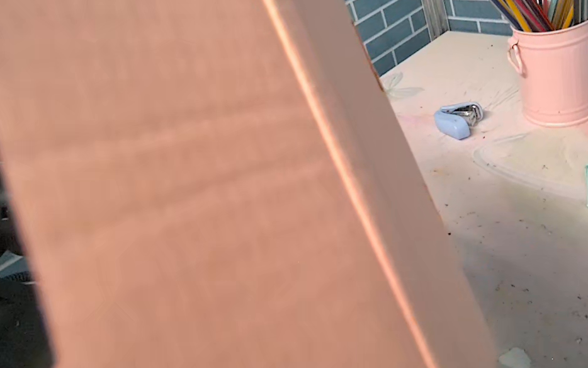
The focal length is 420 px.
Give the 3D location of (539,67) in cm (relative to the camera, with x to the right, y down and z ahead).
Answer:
(27.9, -12.2, 43.3)

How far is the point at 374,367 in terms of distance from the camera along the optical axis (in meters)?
0.07

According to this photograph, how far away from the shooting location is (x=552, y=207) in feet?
1.27

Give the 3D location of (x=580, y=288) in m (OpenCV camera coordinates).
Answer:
(0.231, 0.079, 0.319)

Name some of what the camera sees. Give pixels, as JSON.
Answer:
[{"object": "box panel", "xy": [178, 162]}]

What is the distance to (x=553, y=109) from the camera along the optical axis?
1.493ft

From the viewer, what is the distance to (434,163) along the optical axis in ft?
1.68

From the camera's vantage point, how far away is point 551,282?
334 mm

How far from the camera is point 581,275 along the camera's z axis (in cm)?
32.6

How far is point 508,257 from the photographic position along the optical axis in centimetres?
37.0

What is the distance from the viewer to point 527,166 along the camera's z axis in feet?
1.44
